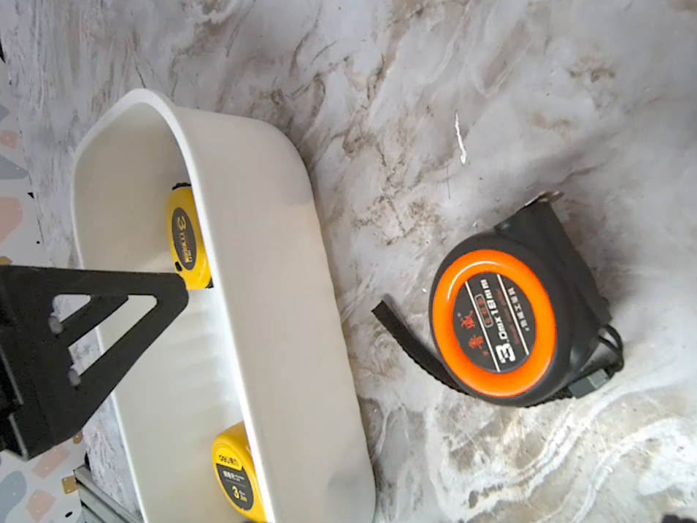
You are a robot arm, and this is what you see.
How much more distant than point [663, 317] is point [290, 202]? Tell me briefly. It's 10.8 centimeters deeper.
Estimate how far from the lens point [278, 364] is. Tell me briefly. 22.6 centimeters, roughly.
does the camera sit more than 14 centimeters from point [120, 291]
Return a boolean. True
